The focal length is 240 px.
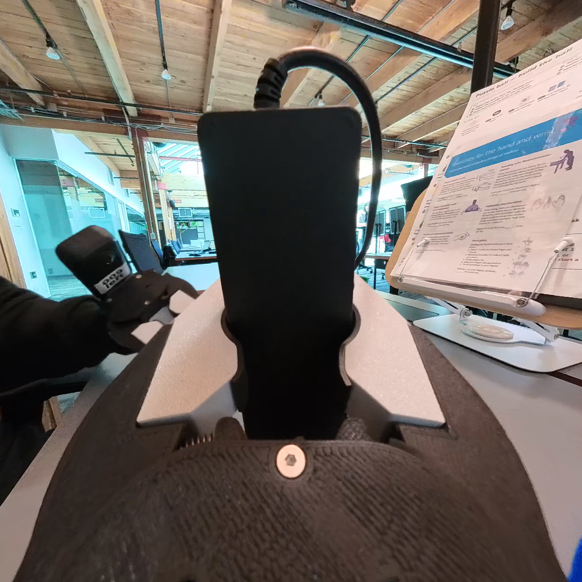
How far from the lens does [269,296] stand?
8.4cm

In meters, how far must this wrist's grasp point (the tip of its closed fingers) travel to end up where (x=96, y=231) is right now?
0.197

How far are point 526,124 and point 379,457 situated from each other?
0.577 m

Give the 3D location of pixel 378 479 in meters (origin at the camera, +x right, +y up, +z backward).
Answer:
(0.017, -0.036, -0.047)

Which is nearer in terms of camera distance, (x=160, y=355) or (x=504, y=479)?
(x=504, y=479)

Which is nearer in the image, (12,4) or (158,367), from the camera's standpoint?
(158,367)

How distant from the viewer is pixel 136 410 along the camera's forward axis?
0.204 ft

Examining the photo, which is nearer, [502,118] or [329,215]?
[329,215]

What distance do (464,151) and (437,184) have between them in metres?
0.071

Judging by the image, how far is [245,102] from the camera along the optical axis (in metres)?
4.597

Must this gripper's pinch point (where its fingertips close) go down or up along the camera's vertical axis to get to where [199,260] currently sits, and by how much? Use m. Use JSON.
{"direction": "up", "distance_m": 0.363}

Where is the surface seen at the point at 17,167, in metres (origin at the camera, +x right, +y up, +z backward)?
(-4.558, 2.051, -4.064)

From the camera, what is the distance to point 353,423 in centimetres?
6.0

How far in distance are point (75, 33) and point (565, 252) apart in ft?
16.530

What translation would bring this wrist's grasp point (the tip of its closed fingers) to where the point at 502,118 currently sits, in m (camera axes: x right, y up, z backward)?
(0.379, 0.294, -0.285)

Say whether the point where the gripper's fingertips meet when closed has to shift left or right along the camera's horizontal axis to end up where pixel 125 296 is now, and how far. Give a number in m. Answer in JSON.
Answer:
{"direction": "left", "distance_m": 0.189}

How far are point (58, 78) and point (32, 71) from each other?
0.268m

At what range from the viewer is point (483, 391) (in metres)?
0.298

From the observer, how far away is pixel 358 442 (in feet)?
0.175

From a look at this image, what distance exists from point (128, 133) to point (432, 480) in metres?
6.024

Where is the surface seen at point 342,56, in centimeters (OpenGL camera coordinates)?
(74.9, 338.4, -352.0)

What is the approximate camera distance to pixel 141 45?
316.9 centimetres

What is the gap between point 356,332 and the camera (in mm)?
87

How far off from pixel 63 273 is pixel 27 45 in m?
3.271

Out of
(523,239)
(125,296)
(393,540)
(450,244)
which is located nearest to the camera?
(393,540)

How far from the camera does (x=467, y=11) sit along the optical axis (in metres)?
2.640

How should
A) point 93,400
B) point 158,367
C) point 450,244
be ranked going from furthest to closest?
point 450,244 → point 93,400 → point 158,367
